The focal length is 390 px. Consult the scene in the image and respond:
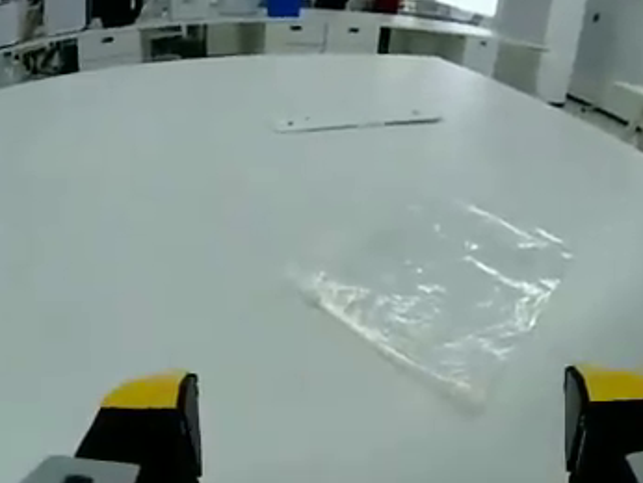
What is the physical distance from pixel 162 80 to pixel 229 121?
13.59 inches

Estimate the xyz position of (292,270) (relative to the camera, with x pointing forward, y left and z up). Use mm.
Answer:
(318, 23, -23)

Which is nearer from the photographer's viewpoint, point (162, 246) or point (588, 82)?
point (162, 246)

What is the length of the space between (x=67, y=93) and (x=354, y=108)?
2.133 ft

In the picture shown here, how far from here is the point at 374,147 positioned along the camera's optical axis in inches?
20.76

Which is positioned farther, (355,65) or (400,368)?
(355,65)

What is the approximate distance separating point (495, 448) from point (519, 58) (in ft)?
15.077

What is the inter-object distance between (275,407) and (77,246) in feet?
0.791

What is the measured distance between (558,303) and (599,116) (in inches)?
201.50

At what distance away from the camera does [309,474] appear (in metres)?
0.184

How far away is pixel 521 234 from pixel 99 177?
486 mm

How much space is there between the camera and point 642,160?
1.977ft

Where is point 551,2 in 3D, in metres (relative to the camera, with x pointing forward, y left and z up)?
(3.234, -2.505, 2.637)

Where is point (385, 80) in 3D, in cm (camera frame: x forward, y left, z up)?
(86.4, -14.6, 37.8)

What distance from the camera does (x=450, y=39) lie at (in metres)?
2.990

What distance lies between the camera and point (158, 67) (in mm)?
888

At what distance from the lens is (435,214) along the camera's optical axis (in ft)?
1.297

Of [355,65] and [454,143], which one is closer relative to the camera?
[454,143]

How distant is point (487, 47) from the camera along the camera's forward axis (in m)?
2.978

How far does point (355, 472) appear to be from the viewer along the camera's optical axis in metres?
0.185

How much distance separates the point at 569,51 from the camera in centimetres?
361.4

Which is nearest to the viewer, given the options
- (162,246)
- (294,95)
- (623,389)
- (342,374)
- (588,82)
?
(623,389)

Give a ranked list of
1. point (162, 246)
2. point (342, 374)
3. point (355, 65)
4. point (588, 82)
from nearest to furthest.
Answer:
point (342, 374)
point (162, 246)
point (355, 65)
point (588, 82)
